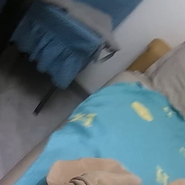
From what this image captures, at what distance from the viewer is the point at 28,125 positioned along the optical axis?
2.662 ft

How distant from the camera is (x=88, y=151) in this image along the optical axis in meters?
0.289

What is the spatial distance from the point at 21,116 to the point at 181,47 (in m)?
0.748

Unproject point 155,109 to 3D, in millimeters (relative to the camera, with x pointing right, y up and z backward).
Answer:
(194, -46, -627)

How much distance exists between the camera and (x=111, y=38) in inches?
34.04

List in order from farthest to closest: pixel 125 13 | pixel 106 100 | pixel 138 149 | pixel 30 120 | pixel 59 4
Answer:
pixel 125 13
pixel 30 120
pixel 59 4
pixel 106 100
pixel 138 149

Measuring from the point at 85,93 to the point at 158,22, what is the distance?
1.866 ft

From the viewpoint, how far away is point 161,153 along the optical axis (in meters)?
0.443

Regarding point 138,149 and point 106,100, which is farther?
point 106,100

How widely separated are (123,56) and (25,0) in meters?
0.715

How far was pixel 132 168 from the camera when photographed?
32.8 cm

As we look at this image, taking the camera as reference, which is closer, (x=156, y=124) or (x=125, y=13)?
(x=156, y=124)

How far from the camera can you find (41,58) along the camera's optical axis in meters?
0.787

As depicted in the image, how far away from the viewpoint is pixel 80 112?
40.7cm

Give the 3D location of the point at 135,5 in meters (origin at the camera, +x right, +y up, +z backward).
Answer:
(0.219, 0.465, -1.022)

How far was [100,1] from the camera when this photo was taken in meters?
1.019

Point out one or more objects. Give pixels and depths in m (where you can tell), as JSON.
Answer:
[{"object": "blue chair", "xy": [60, 37], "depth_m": 0.741}, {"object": "tan shirt", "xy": [105, 178]}]

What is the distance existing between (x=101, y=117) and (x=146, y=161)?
0.401ft
